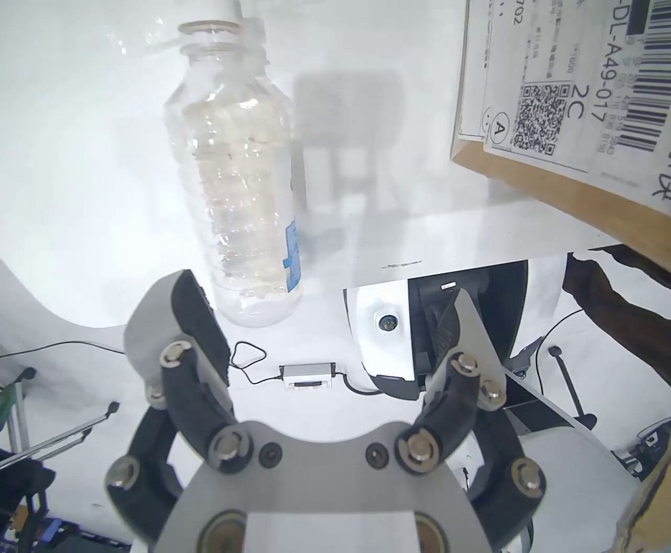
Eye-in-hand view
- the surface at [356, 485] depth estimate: 2.1 inches.
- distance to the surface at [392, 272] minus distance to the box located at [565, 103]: 6.0 inches.
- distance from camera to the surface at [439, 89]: 6.2 inches.
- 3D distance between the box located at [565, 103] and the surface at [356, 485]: 5.7 inches.
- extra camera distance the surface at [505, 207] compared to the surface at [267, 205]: 2.5 inches.
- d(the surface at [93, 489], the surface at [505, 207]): 142.4 inches.
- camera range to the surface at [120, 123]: 6.1 inches.
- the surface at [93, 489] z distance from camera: 81.8 inches.
